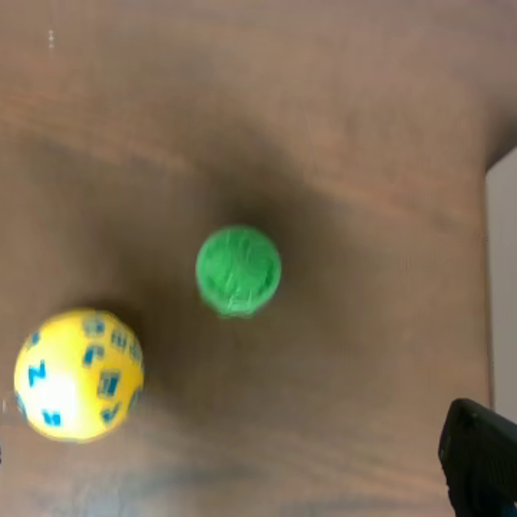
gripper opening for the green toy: 0.050 m
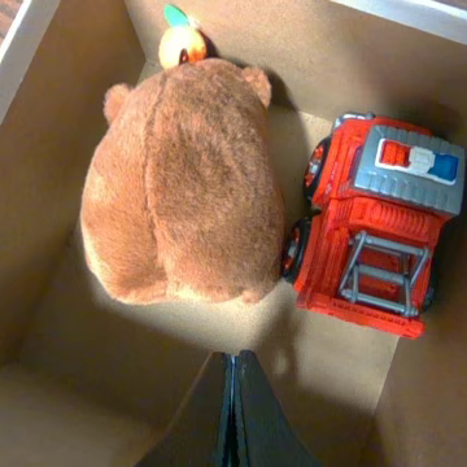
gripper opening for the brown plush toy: 0.069 m
